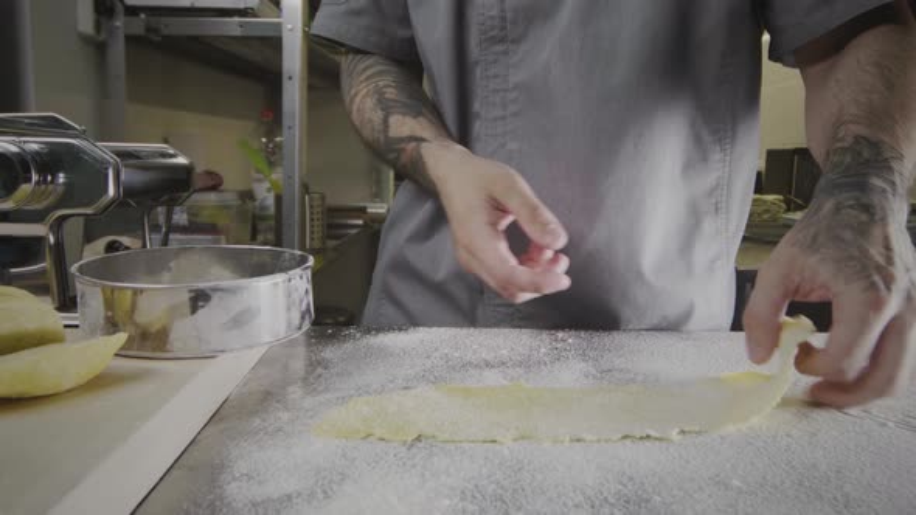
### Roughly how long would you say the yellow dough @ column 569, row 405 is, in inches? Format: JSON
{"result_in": 15.0}

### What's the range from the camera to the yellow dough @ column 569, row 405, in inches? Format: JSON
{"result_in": 29.6}

